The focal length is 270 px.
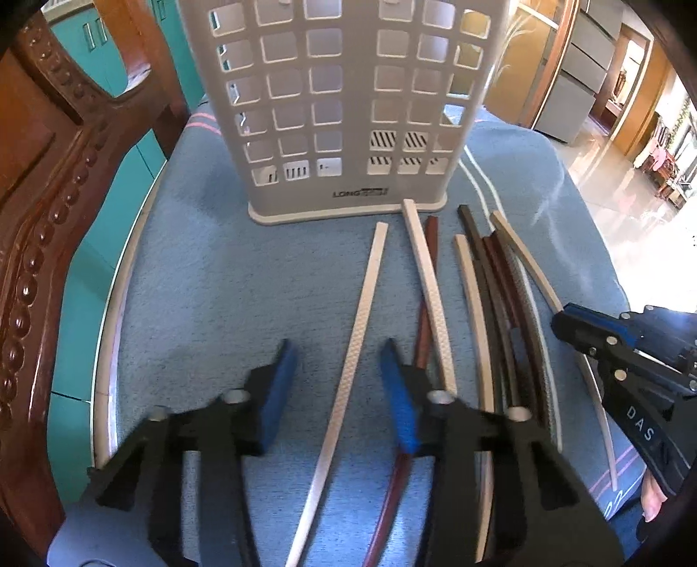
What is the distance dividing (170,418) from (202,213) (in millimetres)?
126

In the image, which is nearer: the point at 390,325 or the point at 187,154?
the point at 390,325

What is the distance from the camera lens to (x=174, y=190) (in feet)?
0.511

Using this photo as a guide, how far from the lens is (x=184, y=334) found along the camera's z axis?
115mm

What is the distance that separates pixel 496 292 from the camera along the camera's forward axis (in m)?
0.127

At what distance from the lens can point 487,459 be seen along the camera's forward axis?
0.282 ft

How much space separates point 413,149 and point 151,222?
164 millimetres

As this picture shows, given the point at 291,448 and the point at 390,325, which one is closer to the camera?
the point at 291,448

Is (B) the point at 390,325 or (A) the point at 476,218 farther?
(A) the point at 476,218

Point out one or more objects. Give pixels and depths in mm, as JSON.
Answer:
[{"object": "pale textured chopstick", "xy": [366, 305], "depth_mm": 123}]

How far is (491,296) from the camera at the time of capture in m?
0.126

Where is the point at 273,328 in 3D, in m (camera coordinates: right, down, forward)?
(-0.029, 0.021, 0.119)

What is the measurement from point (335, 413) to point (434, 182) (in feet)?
0.420

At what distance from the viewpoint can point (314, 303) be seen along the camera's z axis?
0.410ft

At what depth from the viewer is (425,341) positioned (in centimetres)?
11.6

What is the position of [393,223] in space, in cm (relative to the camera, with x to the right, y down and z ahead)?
(3.2, -3.4, 14.8)

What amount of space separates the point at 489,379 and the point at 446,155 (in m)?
0.111

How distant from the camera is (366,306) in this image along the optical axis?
0.123 meters
